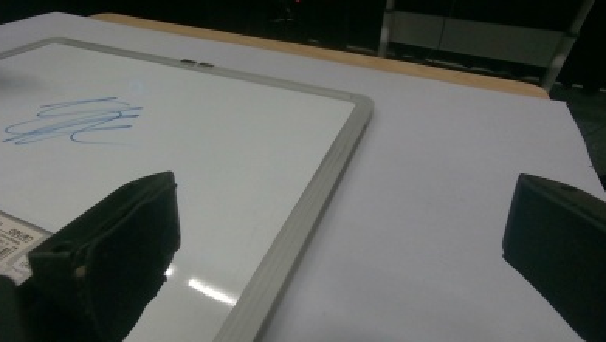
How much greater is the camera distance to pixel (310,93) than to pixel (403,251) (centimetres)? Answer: The camera's distance to pixel (310,93) is greater than its distance to pixel (403,251) by 14.4 centimeters.
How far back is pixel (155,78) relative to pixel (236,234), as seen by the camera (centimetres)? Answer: With pixel (236,234) set to zero depth, pixel (155,78) sits at 16.4 centimeters.
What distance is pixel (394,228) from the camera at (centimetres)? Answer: The camera sees pixel (394,228) at a depth of 21.6 centimeters.
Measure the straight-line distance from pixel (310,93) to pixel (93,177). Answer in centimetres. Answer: In the real scene, pixel (310,93) and pixel (93,177) are separated by 20.7 centimeters, point to point.
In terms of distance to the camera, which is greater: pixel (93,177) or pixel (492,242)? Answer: As for pixel (93,177) and pixel (492,242), the farther away is pixel (93,177).
